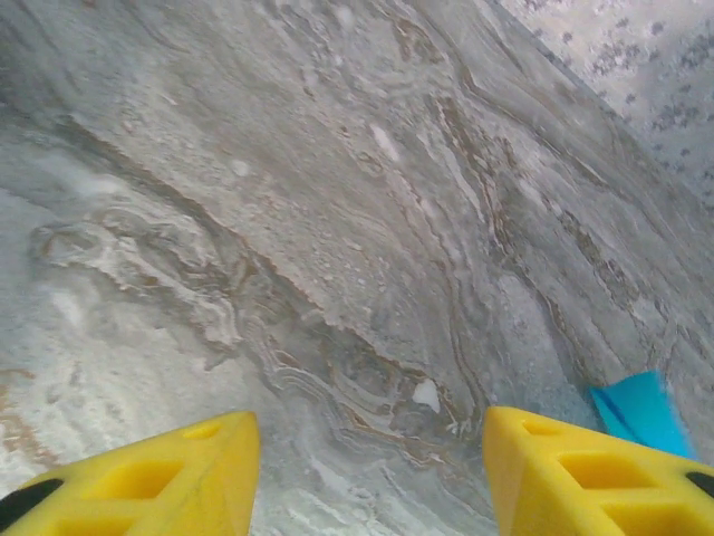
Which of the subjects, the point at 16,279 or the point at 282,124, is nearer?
the point at 16,279

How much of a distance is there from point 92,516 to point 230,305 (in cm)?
17.7

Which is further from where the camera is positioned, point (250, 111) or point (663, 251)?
point (663, 251)

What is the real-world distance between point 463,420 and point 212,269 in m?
0.183

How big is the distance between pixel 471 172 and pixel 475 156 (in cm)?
1.8

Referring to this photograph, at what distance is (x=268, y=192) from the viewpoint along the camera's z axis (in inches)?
10.34

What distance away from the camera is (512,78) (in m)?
0.437

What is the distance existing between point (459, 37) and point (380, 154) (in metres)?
0.183

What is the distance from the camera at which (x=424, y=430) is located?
267 millimetres

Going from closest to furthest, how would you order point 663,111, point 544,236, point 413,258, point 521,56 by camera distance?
1. point 413,258
2. point 544,236
3. point 521,56
4. point 663,111

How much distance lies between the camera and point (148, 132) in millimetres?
237

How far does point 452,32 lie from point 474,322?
0.277m

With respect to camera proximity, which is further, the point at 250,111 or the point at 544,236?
the point at 544,236

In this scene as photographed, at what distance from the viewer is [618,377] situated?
1.241 feet

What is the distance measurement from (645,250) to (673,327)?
0.277 ft

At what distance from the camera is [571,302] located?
37.7cm

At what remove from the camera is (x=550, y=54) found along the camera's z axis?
494mm

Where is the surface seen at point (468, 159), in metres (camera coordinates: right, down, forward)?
(0.088, -0.091, 0.364)

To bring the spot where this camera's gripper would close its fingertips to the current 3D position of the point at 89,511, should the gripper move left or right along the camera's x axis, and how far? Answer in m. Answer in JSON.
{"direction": "left", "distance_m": 0.038}

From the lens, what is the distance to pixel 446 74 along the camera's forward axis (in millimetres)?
385

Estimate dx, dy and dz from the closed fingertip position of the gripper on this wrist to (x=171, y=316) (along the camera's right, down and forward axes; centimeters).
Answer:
(-9.6, -1.1, 12.2)

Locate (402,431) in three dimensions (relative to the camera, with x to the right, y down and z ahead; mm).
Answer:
(24, 97, 259)

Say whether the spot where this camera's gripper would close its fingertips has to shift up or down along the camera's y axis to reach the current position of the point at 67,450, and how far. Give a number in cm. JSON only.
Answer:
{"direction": "down", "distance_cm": 4.0}

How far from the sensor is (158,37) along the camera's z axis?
25.7 centimetres

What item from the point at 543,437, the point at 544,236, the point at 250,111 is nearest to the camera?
the point at 543,437

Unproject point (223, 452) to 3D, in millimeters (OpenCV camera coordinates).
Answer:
(-23, 31, 73)

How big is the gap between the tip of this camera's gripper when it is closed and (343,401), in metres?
0.159
